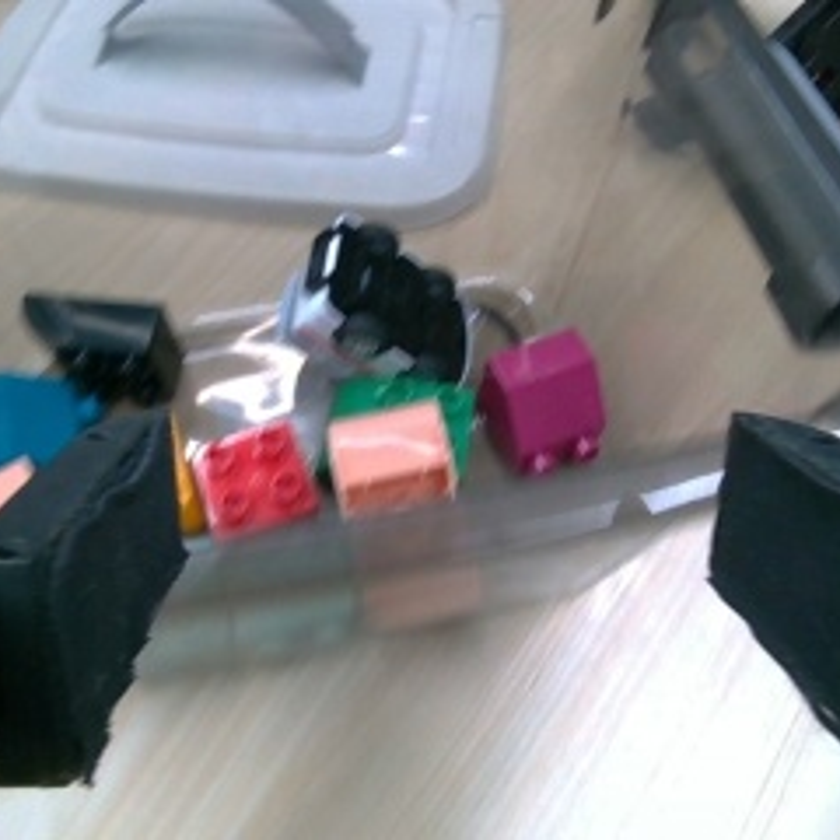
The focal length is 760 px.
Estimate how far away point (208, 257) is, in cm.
30.5
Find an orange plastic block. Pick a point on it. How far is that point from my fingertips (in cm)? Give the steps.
Where the fingertips would meet: at (445, 470), depth ≈ 11.4 cm
Orange plastic block: at (393, 474), depth ≈ 21.7 cm
Forward = object depth − fingertip depth = 21.7 − 11.4 = 10.3 cm
Right of the fingertips ≈ -0.6 cm
Down from the fingertips ≈ 0.8 cm
Total distance = √(forward² + right² + down²) = √(10.3² + (-0.6)² + 0.8²) = 10.3 cm
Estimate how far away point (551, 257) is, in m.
0.30
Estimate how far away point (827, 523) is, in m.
0.08
